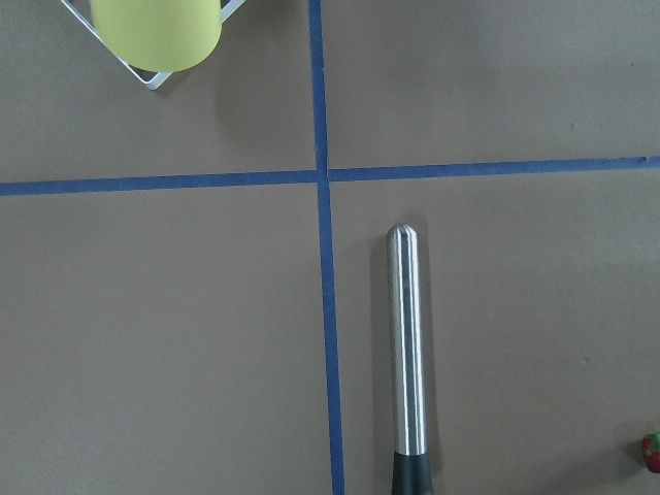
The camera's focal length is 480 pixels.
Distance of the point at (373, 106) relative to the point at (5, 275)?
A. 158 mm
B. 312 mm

B

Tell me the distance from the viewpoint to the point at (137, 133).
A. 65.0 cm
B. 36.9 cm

B

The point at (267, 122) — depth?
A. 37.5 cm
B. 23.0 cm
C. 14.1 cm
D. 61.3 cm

A

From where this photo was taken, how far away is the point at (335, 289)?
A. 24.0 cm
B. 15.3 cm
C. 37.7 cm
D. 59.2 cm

C

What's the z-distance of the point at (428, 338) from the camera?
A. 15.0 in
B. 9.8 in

A

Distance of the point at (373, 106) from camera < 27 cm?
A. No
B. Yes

A

